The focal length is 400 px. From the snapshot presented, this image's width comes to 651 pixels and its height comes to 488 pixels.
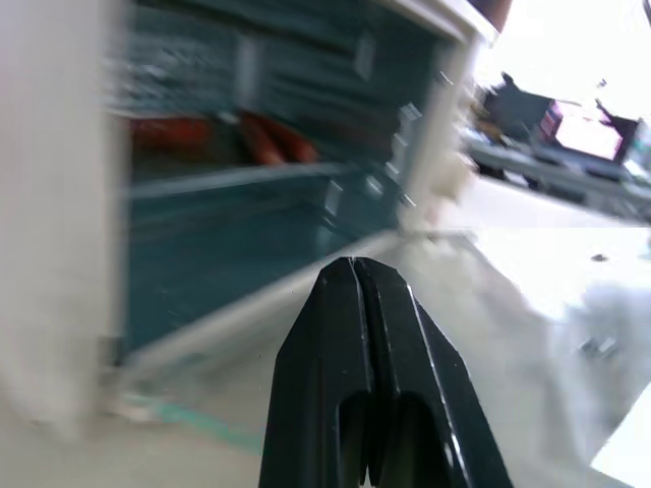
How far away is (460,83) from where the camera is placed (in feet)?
1.03

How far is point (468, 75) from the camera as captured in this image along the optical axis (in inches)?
12.27

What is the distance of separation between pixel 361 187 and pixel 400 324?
1.061 feet

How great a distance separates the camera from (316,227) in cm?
37.6

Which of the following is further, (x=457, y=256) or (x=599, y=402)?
(x=457, y=256)

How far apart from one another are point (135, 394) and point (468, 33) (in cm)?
31.0

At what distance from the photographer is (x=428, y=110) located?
33.7cm

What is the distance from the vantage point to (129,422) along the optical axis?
0.572ft

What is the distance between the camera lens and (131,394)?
16.5 centimetres

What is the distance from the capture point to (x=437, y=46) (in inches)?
12.25

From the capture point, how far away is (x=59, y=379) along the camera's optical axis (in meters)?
0.15

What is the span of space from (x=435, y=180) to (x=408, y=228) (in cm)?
5.9

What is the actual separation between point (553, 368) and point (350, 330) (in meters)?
0.26

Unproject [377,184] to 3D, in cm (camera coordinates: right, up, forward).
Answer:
(5.0, 5.8, 38.0)

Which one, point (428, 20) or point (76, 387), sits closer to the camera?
point (76, 387)

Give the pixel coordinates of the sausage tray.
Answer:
[228, 153]

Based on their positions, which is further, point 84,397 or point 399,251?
point 399,251

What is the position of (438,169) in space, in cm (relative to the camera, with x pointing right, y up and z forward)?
(9.9, 6.7, 35.0)
